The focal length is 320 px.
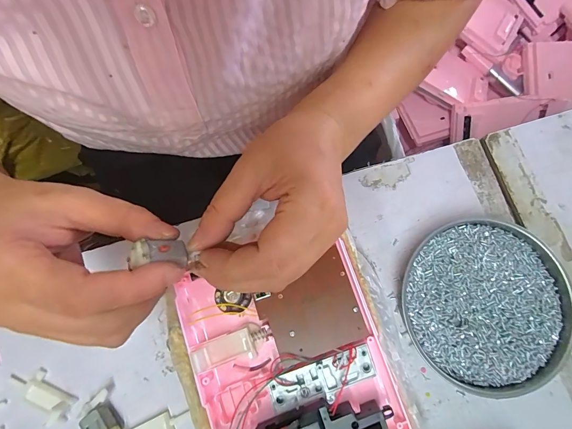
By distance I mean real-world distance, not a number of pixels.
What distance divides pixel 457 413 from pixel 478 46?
665 mm

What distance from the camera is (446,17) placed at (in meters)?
0.252

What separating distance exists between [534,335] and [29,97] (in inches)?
15.85

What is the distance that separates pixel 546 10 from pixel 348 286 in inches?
28.63

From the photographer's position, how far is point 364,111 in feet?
0.759

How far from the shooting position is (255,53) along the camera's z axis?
21.3cm

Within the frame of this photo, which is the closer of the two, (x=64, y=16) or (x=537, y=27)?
(x=64, y=16)

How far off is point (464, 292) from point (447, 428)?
10.9cm

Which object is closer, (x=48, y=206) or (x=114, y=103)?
(x=48, y=206)

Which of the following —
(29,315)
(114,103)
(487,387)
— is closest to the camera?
(29,315)

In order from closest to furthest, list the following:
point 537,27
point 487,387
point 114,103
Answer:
point 114,103 < point 487,387 < point 537,27

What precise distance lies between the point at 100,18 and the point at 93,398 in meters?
0.277

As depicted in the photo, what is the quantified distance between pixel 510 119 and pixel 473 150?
13.88 inches

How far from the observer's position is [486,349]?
0.244 metres

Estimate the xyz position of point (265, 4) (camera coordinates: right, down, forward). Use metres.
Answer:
(-0.011, -0.126, 0.196)

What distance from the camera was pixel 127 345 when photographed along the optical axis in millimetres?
284

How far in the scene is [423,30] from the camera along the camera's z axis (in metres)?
0.252

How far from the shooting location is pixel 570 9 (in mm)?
547

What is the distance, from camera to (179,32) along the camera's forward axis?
196 millimetres

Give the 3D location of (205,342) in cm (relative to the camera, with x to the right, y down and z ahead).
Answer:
(-5.9, 9.6, 24.9)

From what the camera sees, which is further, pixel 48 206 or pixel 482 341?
pixel 482 341

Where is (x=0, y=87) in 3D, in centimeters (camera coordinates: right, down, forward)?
(-17.6, -8.0, 22.2)

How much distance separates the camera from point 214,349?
24.9 cm
